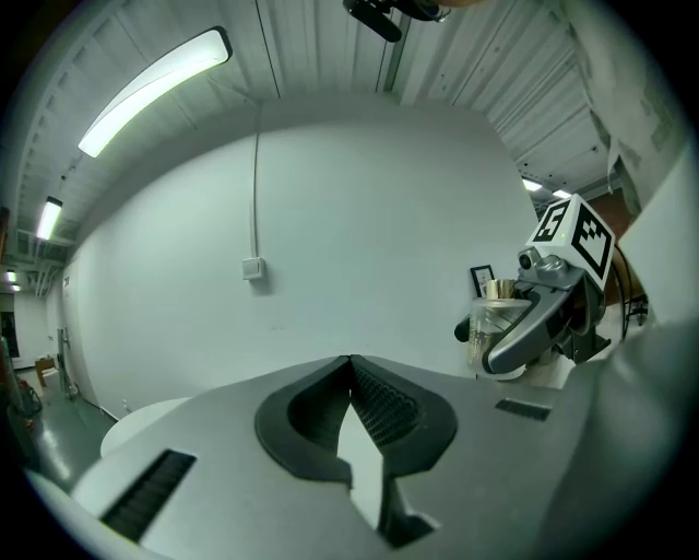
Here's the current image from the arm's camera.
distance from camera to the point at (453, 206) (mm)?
About 766 millimetres.
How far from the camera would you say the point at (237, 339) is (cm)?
About 64.0 centimetres.
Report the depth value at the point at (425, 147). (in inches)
About 31.2 inches.
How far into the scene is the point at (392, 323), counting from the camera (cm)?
About 69.2 centimetres.
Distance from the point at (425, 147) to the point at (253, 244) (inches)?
About 43.5 inches.
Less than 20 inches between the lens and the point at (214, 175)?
No.
